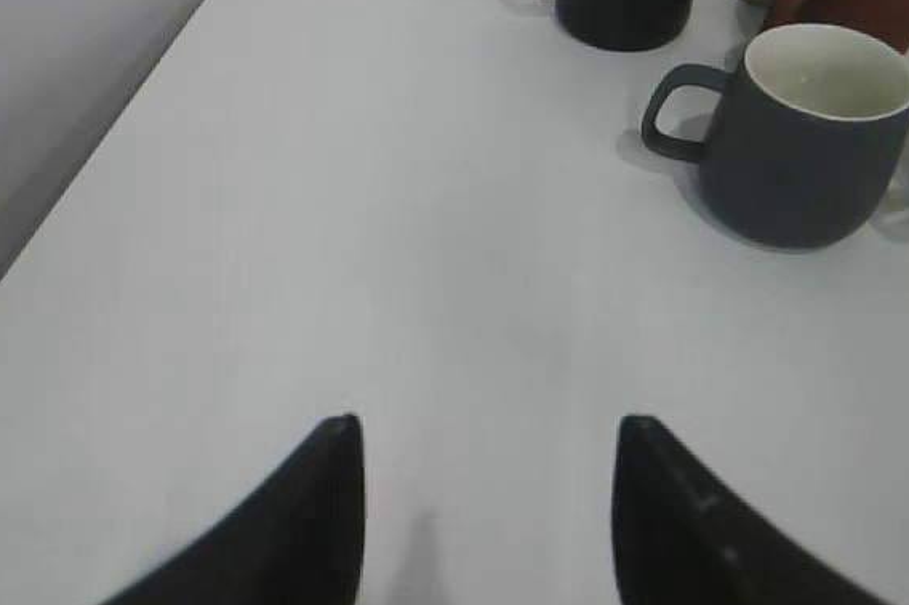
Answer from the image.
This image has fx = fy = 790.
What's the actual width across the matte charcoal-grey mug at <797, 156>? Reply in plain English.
Somewhere near 11.6 cm.

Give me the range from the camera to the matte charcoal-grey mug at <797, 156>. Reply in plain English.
Maybe 35.5 cm.

